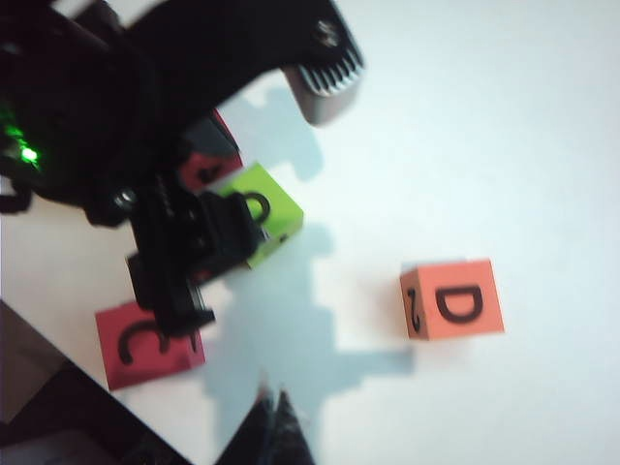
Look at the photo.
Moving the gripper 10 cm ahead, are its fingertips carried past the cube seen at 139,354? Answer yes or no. No.
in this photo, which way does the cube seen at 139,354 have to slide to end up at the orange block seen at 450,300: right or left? Right.
